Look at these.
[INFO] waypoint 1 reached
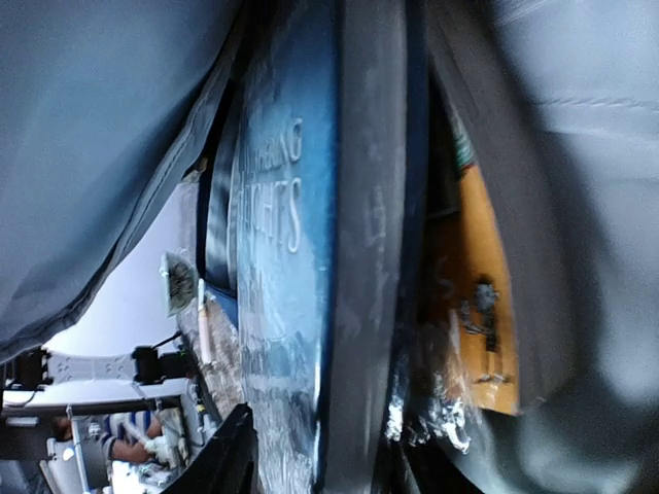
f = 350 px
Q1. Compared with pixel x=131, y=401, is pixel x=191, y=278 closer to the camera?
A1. yes

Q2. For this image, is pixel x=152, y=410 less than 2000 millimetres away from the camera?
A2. yes

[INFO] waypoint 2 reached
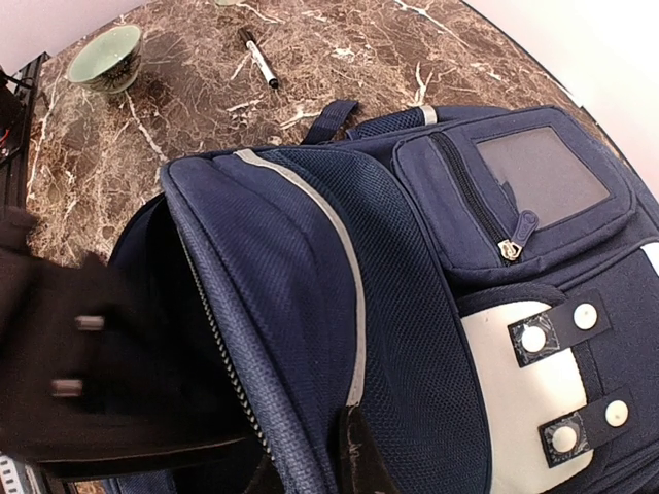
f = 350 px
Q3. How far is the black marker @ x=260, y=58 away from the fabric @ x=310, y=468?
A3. 438 millimetres

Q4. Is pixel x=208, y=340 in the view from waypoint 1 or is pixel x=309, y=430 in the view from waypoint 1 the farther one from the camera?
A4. pixel x=208, y=340 in the view from waypoint 1

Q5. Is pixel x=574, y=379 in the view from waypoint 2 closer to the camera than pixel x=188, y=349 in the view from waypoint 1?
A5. yes

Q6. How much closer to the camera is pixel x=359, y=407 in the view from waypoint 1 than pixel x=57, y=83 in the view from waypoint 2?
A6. 372 millimetres

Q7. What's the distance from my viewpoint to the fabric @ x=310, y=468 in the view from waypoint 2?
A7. 64 millimetres

